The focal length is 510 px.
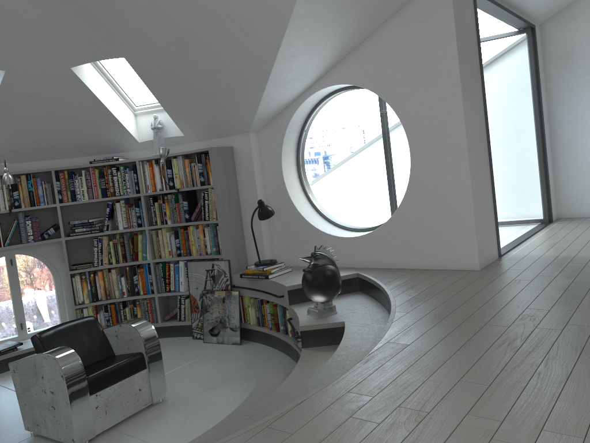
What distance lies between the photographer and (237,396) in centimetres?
399

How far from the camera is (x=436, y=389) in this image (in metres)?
2.16

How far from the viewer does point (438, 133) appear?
14.1ft

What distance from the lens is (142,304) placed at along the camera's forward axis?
5839 mm

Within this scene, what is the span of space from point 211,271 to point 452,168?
2.72 meters

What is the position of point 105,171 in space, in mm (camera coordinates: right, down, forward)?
(-2130, -388, 5747)

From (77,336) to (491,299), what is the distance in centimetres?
312

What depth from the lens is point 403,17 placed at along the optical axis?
14.3ft

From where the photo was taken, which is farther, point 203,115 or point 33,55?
point 203,115

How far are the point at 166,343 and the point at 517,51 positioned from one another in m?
25.9

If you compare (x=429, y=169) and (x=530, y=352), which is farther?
(x=429, y=169)

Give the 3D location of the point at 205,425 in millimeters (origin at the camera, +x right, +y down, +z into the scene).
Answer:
(-627, 1536, 3573)

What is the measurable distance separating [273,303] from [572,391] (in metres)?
3.23

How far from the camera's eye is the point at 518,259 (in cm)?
444

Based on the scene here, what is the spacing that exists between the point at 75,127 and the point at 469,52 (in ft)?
13.4

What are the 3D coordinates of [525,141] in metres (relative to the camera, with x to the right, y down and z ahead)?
(11.89, -3.36, 26.38)

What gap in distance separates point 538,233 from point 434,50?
8.52 feet

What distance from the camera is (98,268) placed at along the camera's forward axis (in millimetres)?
5736

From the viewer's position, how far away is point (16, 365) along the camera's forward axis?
12.2ft

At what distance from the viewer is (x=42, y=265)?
29700 millimetres

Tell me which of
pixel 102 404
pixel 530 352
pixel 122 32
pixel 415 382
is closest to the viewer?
pixel 415 382

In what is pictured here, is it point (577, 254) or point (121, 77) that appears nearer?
point (577, 254)

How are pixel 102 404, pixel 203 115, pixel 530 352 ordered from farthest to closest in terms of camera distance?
1. pixel 203 115
2. pixel 102 404
3. pixel 530 352
